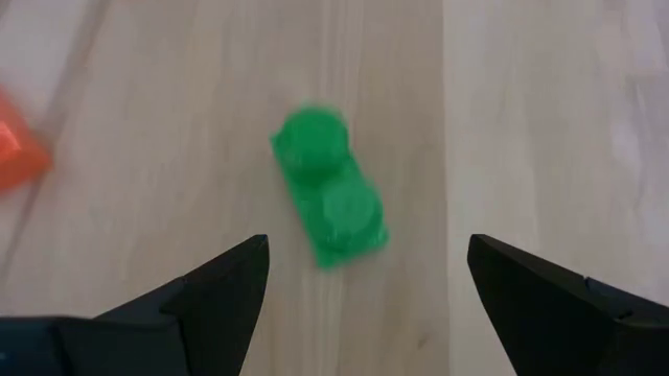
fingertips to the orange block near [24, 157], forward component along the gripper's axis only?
0.038m
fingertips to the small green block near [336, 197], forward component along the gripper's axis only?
0.018m
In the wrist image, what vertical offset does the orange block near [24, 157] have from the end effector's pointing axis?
up: 0.019m
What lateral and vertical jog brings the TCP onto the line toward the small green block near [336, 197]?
left: 0.011m, up: 0.010m
